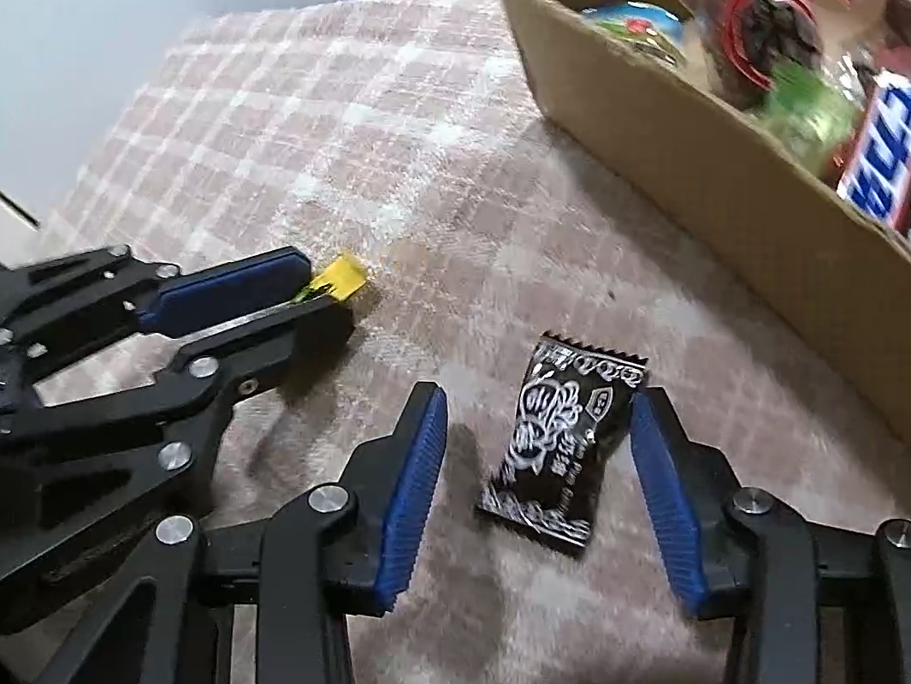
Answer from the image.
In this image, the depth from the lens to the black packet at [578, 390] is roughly 12 centimeters.
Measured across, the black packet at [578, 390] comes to 2 centimeters.
